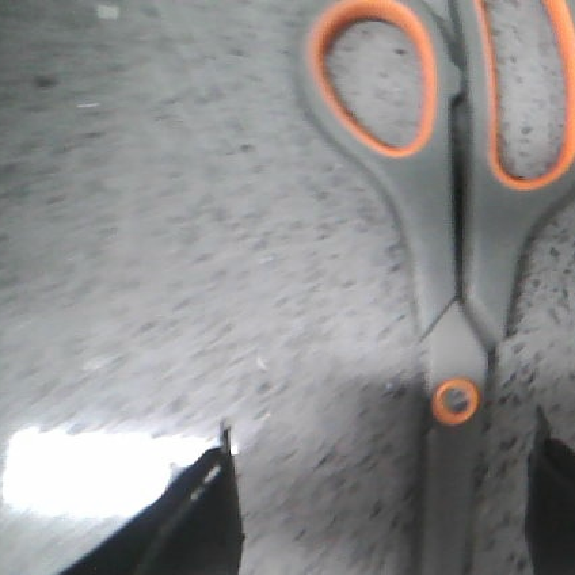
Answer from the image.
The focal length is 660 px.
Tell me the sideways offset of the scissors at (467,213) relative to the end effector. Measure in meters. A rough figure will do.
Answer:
From here, 0.02 meters right.
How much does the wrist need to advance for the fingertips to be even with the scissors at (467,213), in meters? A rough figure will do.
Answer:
Around 0.07 meters forward.
